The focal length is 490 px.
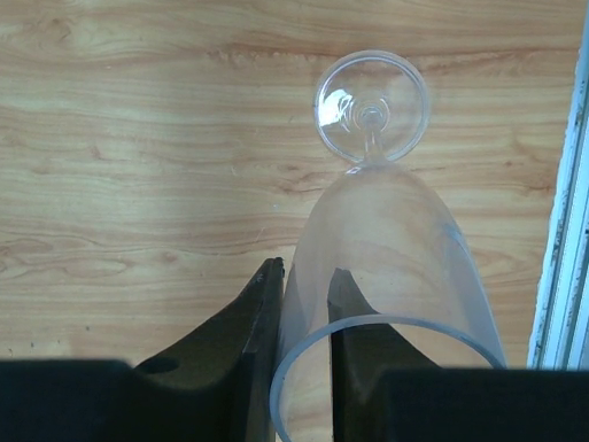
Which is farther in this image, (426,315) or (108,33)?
(108,33)

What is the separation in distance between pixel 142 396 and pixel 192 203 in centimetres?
29.7

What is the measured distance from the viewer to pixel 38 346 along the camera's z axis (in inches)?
15.03

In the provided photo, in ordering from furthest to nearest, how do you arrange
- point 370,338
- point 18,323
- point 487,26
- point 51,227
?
point 18,323, point 51,227, point 487,26, point 370,338

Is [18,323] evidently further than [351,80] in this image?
Yes

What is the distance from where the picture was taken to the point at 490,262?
1.108 ft

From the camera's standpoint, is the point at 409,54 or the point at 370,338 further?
the point at 409,54

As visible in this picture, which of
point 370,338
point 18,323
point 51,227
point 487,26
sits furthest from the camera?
point 18,323

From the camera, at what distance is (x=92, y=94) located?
0.308 metres

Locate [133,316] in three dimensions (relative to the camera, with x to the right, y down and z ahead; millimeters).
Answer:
(-115, 68, 368)

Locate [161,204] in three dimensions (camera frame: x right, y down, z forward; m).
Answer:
(-0.087, -0.011, 0.334)

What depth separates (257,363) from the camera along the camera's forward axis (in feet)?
0.255

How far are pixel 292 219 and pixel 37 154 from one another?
16.9 cm

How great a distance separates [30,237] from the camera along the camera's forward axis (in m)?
0.348

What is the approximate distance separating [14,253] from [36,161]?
2.80 inches

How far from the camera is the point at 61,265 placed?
0.355 m

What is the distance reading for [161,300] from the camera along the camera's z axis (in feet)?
1.186

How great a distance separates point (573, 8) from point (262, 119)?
198 mm

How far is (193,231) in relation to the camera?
34.0cm

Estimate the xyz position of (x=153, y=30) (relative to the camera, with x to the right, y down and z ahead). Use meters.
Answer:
(-0.082, -0.112, 0.291)

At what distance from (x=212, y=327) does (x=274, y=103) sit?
0.231 metres

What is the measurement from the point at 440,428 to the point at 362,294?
7.1cm

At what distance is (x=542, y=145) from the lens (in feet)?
1.002
